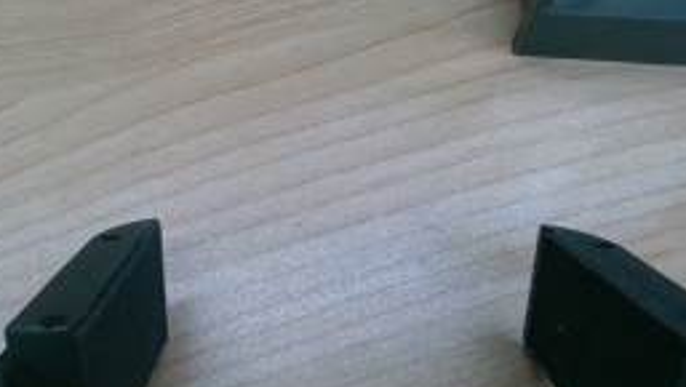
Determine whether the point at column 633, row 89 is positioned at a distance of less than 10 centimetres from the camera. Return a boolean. false
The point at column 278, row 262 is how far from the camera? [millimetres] 115 millimetres
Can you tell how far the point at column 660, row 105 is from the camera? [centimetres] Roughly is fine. 15 centimetres
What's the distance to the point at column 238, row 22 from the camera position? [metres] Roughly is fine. 0.15 metres
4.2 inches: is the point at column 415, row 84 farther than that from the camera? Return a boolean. true
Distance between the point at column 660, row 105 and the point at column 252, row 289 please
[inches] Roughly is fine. 4 inches
